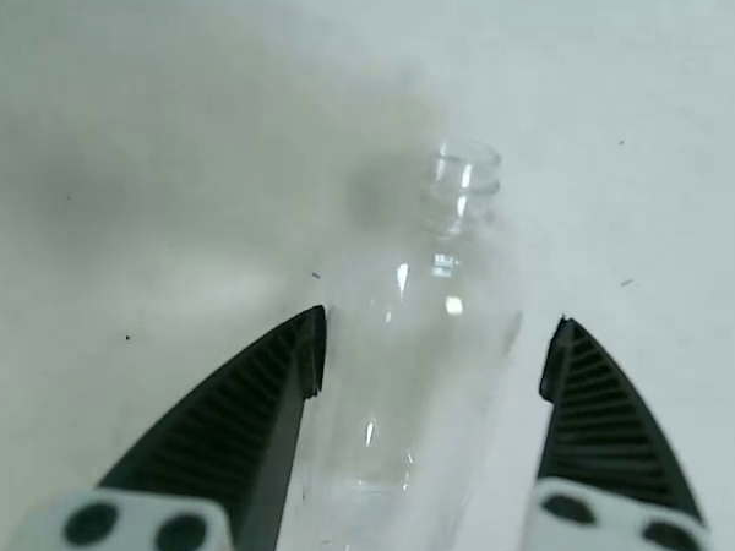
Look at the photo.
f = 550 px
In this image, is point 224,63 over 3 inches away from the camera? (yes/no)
Yes
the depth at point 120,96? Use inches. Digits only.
5.1
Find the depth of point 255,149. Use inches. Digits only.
5.3
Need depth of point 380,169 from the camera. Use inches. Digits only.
5.4
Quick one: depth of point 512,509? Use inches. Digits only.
7.1
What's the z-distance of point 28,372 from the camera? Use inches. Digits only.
6.3
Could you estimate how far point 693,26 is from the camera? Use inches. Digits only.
4.9
